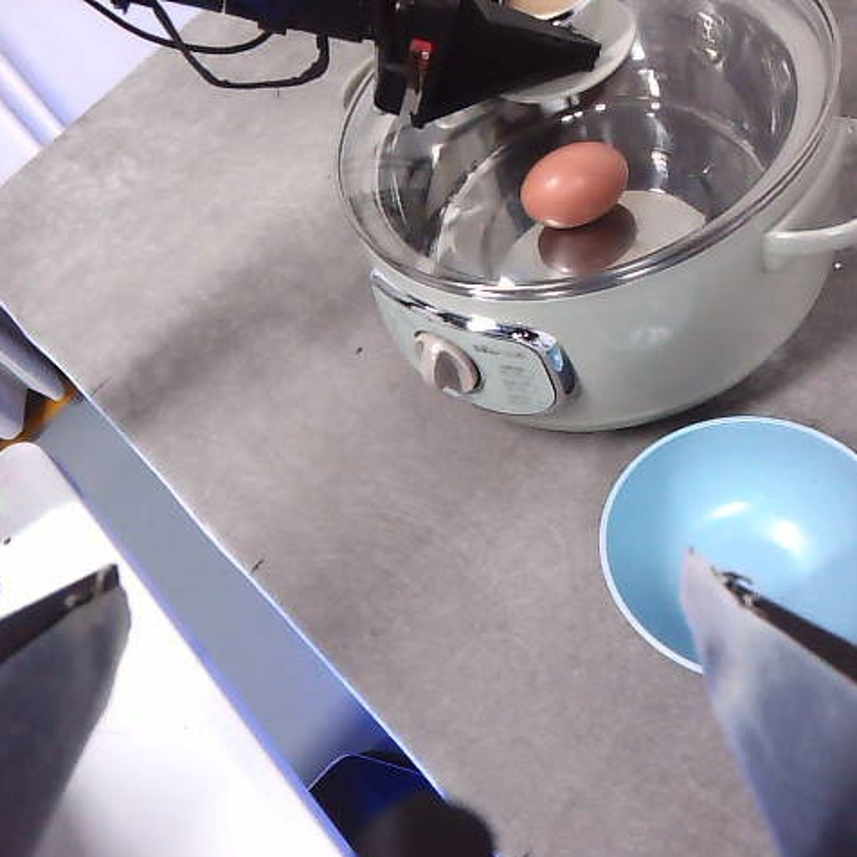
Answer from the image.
Which way would a fan aimed from the egg at x=577, y=180 at the lid push the air, left or right as seen by the camera? Answer: Right.
Which half of the photo should I crop off to keep the lid, left or right? Answer: Left.
